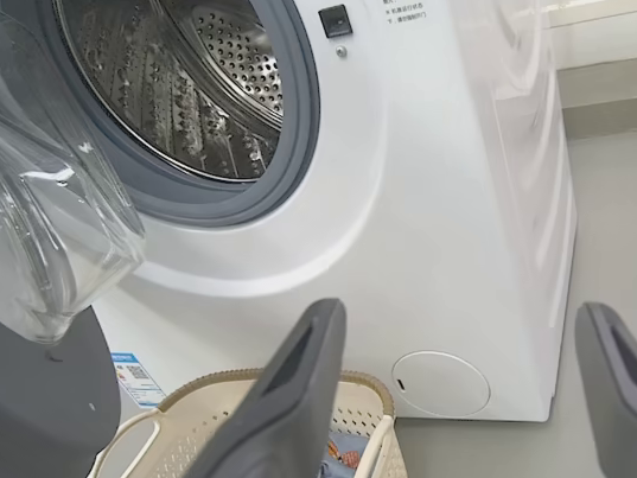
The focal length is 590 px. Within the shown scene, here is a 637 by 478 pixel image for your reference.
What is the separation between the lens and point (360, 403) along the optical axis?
1.902 ft

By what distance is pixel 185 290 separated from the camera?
64.7cm

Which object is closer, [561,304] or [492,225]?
[492,225]

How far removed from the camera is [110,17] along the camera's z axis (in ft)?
2.072

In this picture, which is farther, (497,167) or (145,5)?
(145,5)

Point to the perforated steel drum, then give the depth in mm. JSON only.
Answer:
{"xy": [170, 46], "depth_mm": 707}

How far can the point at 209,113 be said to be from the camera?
2.252 ft

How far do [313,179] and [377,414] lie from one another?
0.230 metres

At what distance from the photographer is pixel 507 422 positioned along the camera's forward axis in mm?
600

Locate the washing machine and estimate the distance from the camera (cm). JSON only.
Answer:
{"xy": [453, 152], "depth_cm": 42.0}

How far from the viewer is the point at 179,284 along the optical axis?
2.133 feet

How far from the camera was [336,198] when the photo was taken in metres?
0.513

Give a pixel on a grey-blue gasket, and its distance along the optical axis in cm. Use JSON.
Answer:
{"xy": [293, 141], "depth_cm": 49.1}

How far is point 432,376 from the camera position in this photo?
1.889 ft

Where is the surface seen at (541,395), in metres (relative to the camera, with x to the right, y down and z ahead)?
(0.207, 0.148, 0.534)

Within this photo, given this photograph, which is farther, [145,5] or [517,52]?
[145,5]

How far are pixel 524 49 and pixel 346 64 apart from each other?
20.7 centimetres

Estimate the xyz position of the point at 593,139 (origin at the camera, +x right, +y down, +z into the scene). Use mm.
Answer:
(507, -187, 1029)

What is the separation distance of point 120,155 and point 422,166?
0.313 meters

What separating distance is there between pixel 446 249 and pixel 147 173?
0.993 ft
